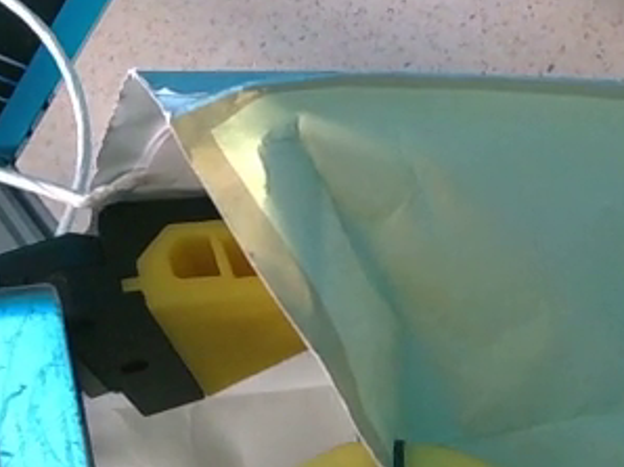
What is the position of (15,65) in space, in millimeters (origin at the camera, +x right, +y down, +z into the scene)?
(-272, -155, 772)

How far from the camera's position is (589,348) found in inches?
4.76

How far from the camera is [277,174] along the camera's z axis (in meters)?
0.105

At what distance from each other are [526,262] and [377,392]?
1.35 inches

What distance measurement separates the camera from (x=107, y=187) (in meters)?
0.165

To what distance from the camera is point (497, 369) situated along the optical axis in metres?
0.113

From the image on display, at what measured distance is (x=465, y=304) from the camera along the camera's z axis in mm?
113

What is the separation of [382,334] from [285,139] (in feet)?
0.093

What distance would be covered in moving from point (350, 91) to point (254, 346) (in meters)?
0.092

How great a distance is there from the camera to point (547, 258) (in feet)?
0.394

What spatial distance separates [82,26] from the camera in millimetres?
731

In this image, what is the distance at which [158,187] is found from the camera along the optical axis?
0.549 feet

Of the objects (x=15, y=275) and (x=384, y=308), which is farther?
(x=15, y=275)

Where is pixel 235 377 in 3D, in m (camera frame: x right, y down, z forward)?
(-0.018, 0.035, 0.207)

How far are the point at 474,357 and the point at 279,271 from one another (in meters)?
0.032

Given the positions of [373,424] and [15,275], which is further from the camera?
[15,275]

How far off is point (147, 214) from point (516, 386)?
90mm

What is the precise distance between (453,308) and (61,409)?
51mm

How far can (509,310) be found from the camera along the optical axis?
116mm

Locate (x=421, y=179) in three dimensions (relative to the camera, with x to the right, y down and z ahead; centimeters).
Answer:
(1.5, -0.8, 11.4)
